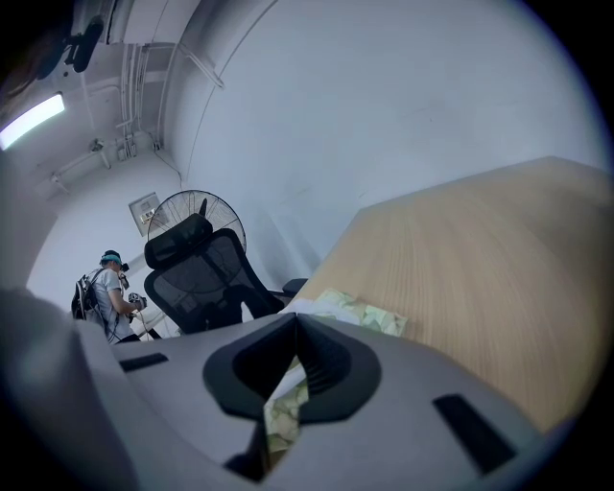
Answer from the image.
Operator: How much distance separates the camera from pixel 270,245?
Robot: Pixel 270,245 sits about 1301 millimetres away.
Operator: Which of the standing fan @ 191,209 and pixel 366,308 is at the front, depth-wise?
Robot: It looks like pixel 366,308 is nearer.
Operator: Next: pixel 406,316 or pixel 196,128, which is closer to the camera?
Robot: Pretty sure it's pixel 406,316.
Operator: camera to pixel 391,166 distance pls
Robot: Looks like 513 millimetres.
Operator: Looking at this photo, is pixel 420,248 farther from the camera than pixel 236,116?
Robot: no
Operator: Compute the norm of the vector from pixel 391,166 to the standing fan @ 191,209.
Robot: About 1195 millimetres, straight-line.
